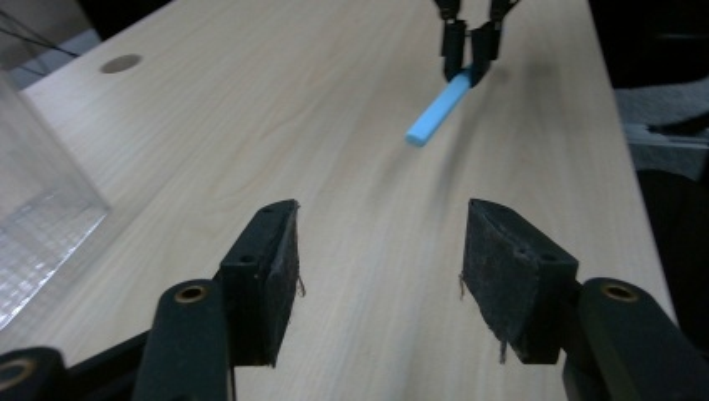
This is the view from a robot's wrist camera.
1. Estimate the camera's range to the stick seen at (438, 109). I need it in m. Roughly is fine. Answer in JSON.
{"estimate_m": 0.23}
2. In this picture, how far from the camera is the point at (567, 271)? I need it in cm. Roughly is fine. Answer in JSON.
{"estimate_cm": 7}
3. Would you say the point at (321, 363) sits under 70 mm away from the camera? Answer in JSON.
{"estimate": false}
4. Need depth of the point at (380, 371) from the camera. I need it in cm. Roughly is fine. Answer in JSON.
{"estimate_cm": 16}
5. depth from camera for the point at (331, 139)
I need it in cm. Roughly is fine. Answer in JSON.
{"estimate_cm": 28}
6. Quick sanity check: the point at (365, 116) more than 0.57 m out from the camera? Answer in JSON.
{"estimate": false}
